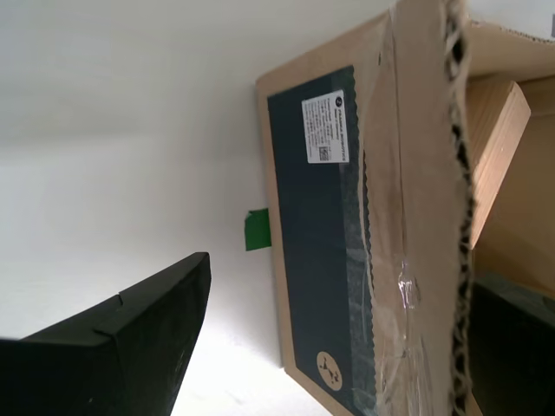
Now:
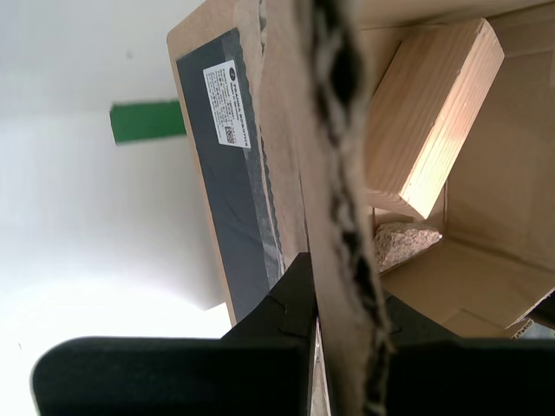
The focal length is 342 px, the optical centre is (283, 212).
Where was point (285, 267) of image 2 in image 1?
[372, 265]
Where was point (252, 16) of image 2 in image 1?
[372, 55]
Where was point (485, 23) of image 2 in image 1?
[514, 85]
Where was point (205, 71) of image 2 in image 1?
[304, 102]
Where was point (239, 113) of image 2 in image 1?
[341, 133]
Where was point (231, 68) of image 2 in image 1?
[339, 97]
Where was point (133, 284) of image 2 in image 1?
hidden
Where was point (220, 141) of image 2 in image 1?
[310, 160]
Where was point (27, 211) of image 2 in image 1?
[128, 215]
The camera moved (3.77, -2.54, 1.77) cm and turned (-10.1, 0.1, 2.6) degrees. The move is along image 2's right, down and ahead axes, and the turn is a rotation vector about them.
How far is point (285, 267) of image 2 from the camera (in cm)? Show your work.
In image 1: (372, 265)
Lens distortion: small
Without the rotation = (372, 265) rotated by (10.1, -0.1, -2.6) degrees = (371, 200)
Parallax in x = 371 - 285 = 86 px
Pixels from centre = 371 - 283 = 88 px
Depth = (focal length × move right - pixels from centre × move ahead) / parallax = (342 × 3.77 - 88 × 1.77) / 86 = (1289.34 - 155.76) / 86 = 1133.58 / 86 = 13.2 cm
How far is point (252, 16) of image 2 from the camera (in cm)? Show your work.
In image 1: (372, 55)
Lens distortion: small
Without the rotation = (372, 55) rotated by (10.1, -0.1, -2.6) degrees = (371, -30)
Parallax in x = 371 - 252 = 119 px
Pixels from centre = 371 - 283 = 88 px
Depth = (focal length × move right - pixels from centre × move ahead) / parallax = (342 × 3.77 - 88 × 1.77) / 119 = (1289.34 - 155.76) / 119 = 1133.58 / 119 = 9.5 cm
